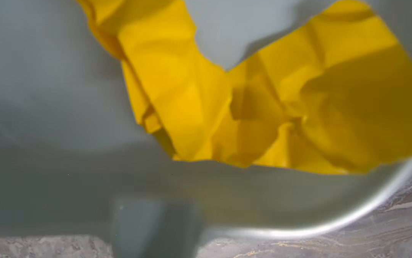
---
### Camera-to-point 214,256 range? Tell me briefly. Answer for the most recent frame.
Point 214,256 lies at roughly 36.7 cm from the camera.

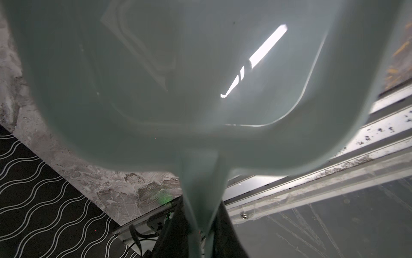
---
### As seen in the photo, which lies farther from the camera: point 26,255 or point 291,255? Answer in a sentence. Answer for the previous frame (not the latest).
Out of point 26,255 and point 291,255, the one further from the camera is point 291,255.

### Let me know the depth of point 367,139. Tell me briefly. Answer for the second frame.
The picture puts point 367,139 at a depth of 14.4 cm.

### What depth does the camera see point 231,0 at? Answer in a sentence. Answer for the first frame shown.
From where the picture was taken, point 231,0 is about 9.8 cm away.

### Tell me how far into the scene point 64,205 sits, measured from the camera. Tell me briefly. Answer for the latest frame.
From the lens, point 64,205 is about 40.6 cm away.

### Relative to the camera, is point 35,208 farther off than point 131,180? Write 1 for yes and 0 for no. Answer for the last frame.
1

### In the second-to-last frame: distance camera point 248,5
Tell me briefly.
The camera sees point 248,5 at a depth of 9.9 cm.

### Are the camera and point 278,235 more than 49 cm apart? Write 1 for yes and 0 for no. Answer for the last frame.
0

